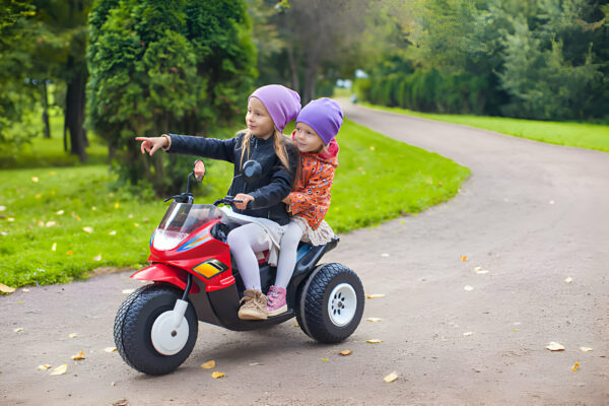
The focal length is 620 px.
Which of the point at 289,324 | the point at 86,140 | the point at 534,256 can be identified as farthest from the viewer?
the point at 86,140

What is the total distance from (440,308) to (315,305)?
1.37 m

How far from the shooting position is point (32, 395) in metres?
3.45

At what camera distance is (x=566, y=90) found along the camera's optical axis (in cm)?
501

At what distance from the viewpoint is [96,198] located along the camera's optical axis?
1114cm

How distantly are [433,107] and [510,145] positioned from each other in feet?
3.03

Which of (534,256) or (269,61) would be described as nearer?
(534,256)

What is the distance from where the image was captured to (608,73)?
15.7ft

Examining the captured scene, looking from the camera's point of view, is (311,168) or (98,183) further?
(98,183)

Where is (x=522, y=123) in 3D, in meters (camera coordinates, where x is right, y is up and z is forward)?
(1.98, 0.72, 5.62)

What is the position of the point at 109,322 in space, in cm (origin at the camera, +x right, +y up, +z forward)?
(-151, -92, 477)

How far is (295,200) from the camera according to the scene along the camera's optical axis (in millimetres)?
3898

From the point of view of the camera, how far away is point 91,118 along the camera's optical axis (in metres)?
9.98

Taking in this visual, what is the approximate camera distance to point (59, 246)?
6844 millimetres

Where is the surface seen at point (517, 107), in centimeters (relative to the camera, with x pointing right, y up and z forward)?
(185, 84, 539)

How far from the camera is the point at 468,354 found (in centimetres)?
396

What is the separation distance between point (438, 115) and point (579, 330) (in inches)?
125

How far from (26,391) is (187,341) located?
36.5 inches

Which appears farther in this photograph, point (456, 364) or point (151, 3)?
point (151, 3)

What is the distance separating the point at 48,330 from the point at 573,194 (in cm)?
591

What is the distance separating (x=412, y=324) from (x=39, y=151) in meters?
23.7

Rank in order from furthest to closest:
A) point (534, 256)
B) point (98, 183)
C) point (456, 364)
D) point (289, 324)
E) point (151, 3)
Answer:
point (98, 183) > point (151, 3) > point (534, 256) > point (289, 324) > point (456, 364)

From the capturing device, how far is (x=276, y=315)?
392cm
